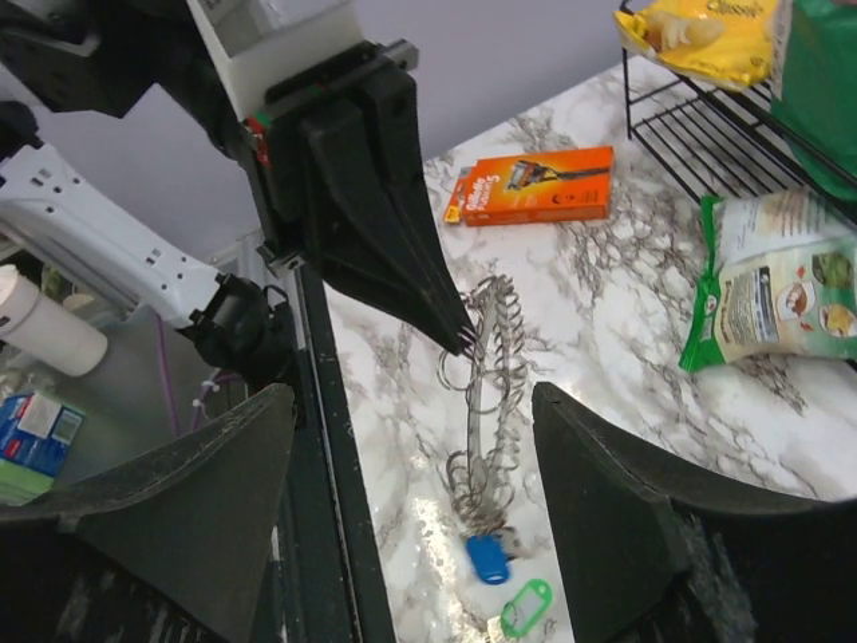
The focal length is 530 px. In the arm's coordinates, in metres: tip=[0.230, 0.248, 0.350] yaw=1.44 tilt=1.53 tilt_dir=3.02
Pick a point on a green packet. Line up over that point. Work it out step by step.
Green packet: pixel (774, 288)
Spot straight below the gripper: (567, 601)
Offset right in the image: about 0.202 m
Offset up in the image: about 0.189 m
Image right, in the arm's axes = (cos(yaw), sin(yaw)) = (cos(1.44), sin(1.44)) = (0.130, 0.991)
Image up, in the arm's axes = (-sin(yaw), cos(yaw)) = (-0.991, 0.130)
Move = offset right * image right + offset up * image up = 0.202 * (0.130, 0.991) + 0.189 * (-0.991, 0.130) = (-0.161, 0.225) m
New position = tip + move = (0.230, 0.248) + (-0.161, 0.225) = (0.069, 0.473) m
Distance to move = sqrt((-0.161)^2 + 0.225^2) = 0.277 m
Lined up to begin with (within 0.02 m)? 0.277 >= 0.02, so no
